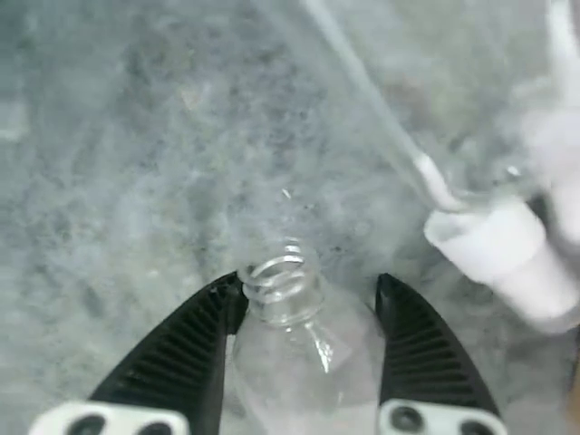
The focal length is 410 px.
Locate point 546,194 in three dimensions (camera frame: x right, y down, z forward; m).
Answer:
(0.066, -0.006, 0.111)

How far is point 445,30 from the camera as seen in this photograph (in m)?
0.10

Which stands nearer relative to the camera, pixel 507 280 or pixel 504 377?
pixel 507 280

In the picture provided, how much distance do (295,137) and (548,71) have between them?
65 millimetres

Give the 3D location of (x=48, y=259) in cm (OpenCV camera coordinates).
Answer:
(-7.3, 1.2, 12.0)

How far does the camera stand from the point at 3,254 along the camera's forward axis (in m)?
0.12

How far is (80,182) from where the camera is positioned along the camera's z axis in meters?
0.11

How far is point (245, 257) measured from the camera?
0.12 meters

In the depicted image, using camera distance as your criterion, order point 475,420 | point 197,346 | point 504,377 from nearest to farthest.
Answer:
point 475,420 < point 197,346 < point 504,377

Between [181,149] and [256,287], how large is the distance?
42 mm

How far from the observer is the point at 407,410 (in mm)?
78

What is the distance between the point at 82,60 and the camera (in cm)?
9.9

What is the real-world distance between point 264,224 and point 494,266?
0.203 ft

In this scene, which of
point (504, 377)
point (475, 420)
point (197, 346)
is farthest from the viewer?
point (504, 377)

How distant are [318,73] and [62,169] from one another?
2.85 inches

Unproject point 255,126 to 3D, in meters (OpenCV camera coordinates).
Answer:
(-0.012, -0.024, 0.106)

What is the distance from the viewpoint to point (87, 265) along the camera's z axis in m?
0.12

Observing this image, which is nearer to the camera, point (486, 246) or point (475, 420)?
point (475, 420)

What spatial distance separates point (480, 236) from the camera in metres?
0.10

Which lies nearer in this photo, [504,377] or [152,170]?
[152,170]

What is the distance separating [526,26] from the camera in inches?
3.86

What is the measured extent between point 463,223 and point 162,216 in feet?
0.26

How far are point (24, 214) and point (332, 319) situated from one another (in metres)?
0.09
